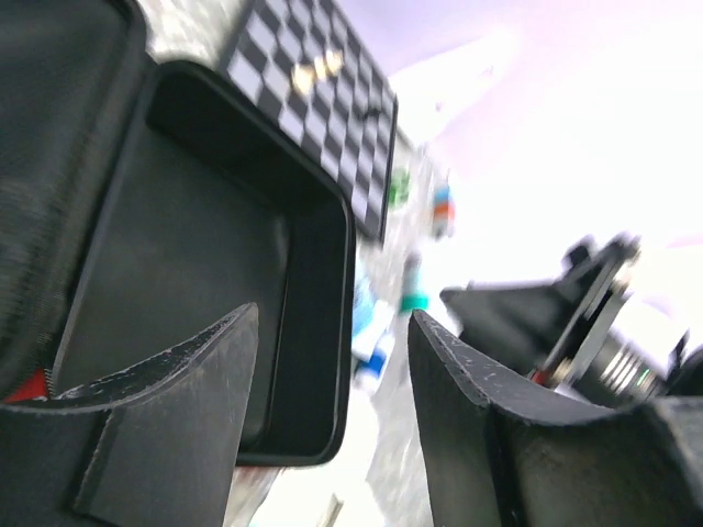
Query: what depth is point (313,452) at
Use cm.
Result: 32
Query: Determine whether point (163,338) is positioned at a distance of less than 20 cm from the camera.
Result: No.
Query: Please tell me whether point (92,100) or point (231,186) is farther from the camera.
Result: point (231,186)
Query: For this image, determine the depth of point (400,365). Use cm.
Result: 63
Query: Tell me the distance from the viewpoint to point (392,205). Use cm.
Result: 70
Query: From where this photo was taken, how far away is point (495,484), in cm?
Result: 6
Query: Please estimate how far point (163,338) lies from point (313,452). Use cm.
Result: 14
